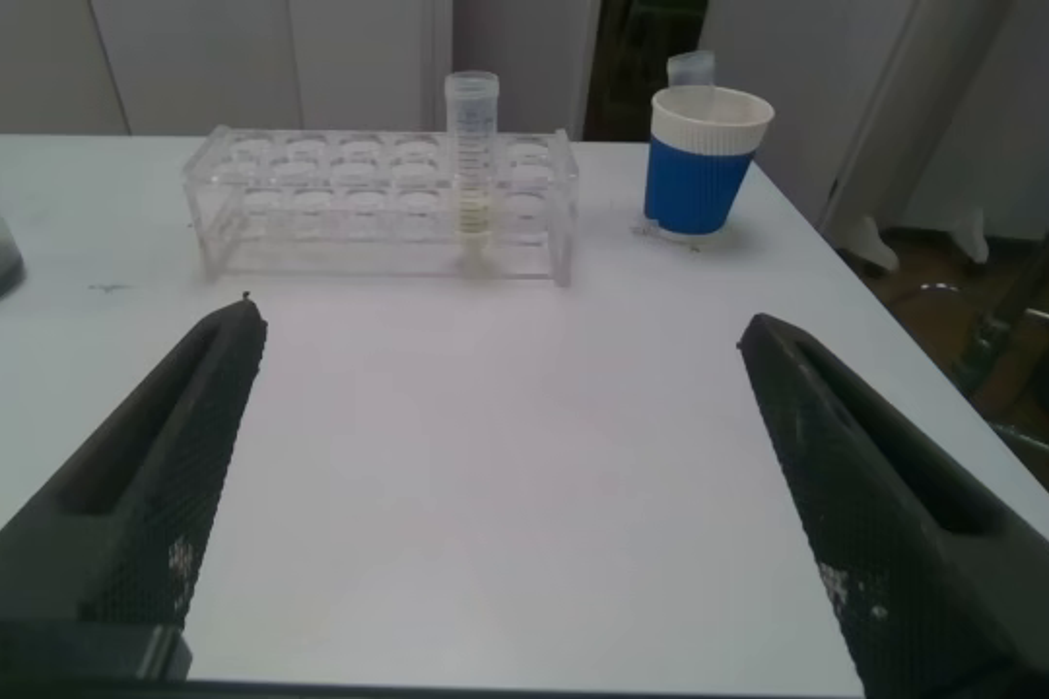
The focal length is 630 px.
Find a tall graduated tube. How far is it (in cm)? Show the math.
Position in the image: (469, 86)
Edges: (472, 72), (472, 247)
Size in pixels = 247 - 72 = 175 px
True size ≈ 10.2 cm
Distance from the camera = focal length × true size / size in pixels = 630 × 10.2 / 175 = 36.7 cm
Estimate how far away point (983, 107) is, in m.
1.61
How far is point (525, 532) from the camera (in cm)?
27.1
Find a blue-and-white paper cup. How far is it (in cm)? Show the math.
Position in the image: (711, 152)
Edges: (702, 237), (714, 88)
Size in pixels = √((714 - 702)² + (237 - 88)²) = 149 px
True size ≈ 10.3 cm
Distance from the camera = focal length × true size / size in pixels = 630 × 10.3 / 149 = 43.6 cm
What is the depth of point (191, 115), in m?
1.37
